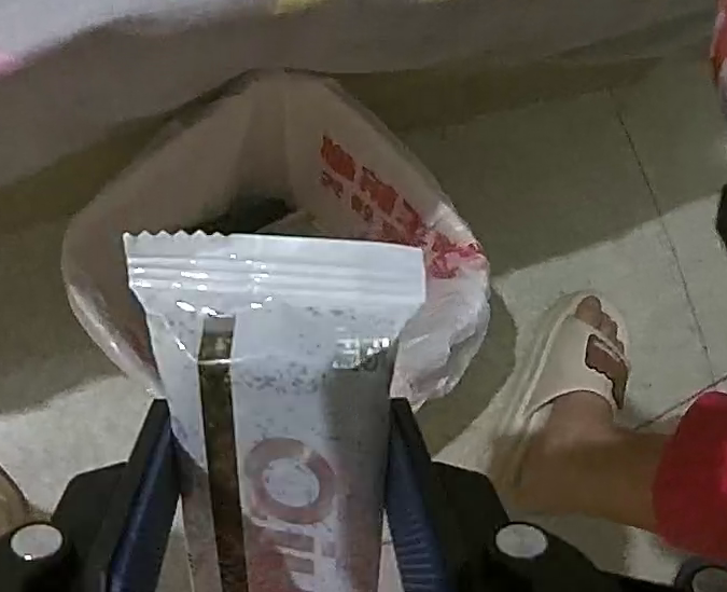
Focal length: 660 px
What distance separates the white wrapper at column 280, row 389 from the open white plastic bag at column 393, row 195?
381 millimetres
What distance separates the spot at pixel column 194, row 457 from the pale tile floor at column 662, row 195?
795 millimetres
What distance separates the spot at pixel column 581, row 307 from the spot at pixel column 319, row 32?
513 millimetres
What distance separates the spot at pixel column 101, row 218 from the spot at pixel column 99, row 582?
359 millimetres
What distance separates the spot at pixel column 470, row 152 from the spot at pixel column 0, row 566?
692 millimetres
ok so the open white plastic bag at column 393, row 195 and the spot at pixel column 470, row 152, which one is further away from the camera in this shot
the spot at pixel column 470, row 152
